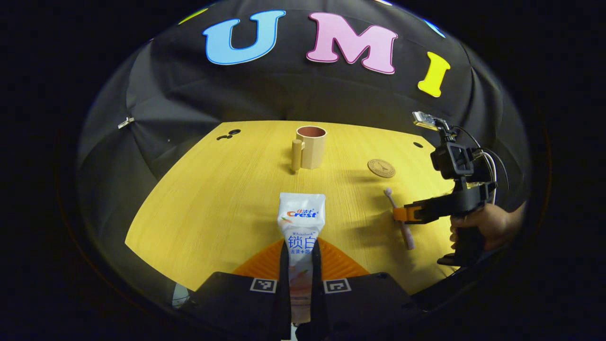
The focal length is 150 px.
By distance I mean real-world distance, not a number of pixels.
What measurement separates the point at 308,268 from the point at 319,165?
326mm

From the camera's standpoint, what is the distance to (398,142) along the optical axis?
1.811 ft

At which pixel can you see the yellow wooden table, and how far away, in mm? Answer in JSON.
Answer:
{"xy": [213, 199], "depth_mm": 298}

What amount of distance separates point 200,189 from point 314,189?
11.24 inches

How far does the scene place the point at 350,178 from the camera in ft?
1.214

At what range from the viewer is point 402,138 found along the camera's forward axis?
0.600m

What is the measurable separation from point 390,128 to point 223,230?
31.43 inches

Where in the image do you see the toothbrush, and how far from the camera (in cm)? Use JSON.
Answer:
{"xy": [407, 236], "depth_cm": 21.8}

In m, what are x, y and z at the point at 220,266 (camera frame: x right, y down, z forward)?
(-0.138, 0.177, 0.183)

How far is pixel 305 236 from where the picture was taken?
0.411ft

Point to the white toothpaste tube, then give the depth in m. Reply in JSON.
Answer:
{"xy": [301, 218], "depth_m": 0.138}

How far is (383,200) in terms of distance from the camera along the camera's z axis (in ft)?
1.021

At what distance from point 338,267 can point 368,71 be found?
2.112 feet

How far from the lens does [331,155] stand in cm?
45.1

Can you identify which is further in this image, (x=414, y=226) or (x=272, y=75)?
(x=272, y=75)

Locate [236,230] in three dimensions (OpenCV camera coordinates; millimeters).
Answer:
(-122, 119, 244)

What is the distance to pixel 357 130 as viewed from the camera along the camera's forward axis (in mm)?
615

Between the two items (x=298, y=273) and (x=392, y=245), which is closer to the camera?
(x=298, y=273)

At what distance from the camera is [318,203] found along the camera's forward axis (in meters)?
0.150

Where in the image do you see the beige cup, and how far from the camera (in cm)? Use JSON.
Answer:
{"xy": [312, 147], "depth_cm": 35.7}

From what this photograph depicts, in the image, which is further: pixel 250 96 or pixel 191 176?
pixel 250 96

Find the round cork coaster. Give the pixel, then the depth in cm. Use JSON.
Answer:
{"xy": [380, 167], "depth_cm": 40.7}
